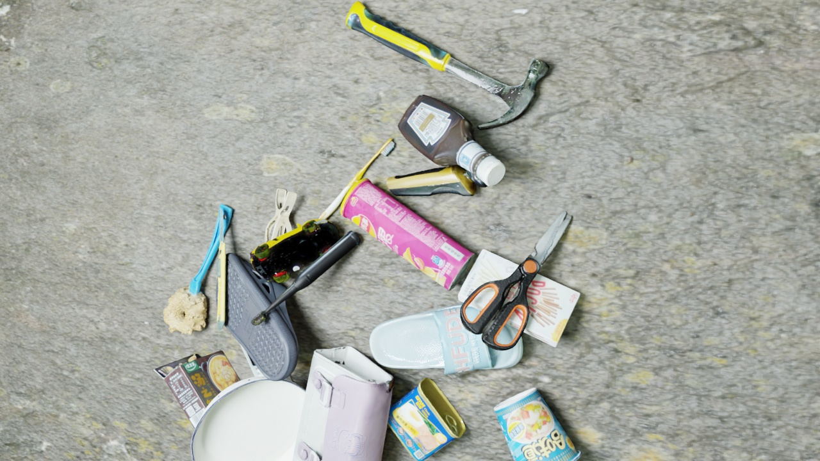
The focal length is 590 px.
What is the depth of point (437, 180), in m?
0.863
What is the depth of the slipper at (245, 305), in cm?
98.1
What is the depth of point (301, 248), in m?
0.943
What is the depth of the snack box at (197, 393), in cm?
101.0
